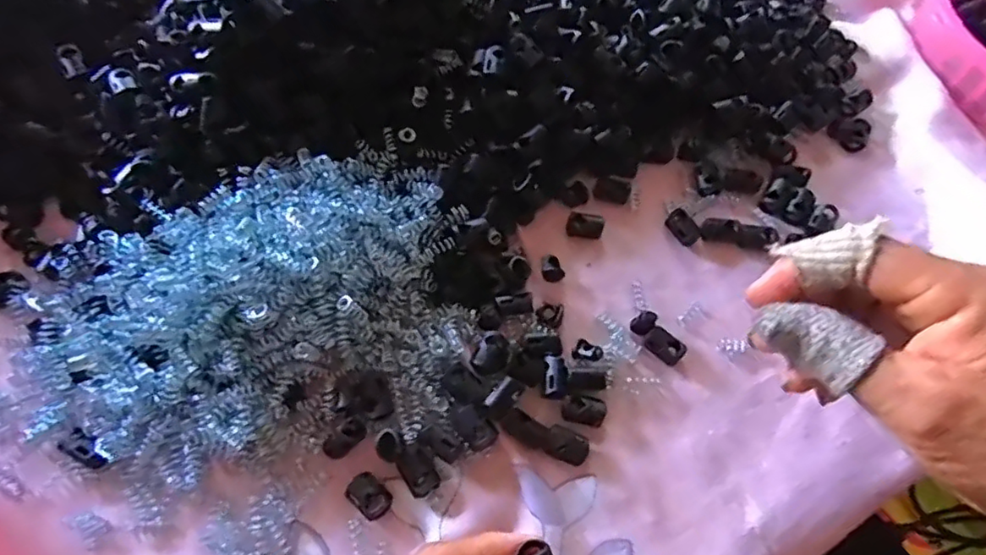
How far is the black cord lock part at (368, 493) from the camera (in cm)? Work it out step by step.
Endpoints: (353, 477), (386, 513)
Real size ≈ 2.1 cm
Apparent size = √((386 - 353)² + (513 - 477)²) = 49 px
Focal length ≈ 600 px
Distance = focal length × real size / apparent size = 600 × 2.1 / 49 = 25.7 cm
